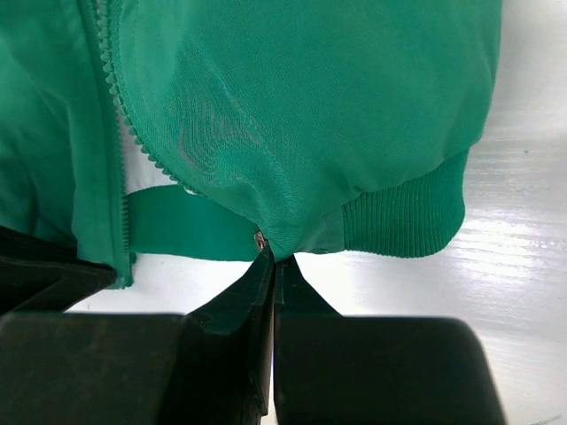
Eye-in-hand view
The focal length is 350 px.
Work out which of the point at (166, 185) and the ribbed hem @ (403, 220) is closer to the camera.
ribbed hem @ (403, 220)
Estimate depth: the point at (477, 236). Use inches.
6.7
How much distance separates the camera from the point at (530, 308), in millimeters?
174
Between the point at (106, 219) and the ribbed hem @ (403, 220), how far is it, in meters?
0.193
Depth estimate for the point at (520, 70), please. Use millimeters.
143
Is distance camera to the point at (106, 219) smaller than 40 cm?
yep
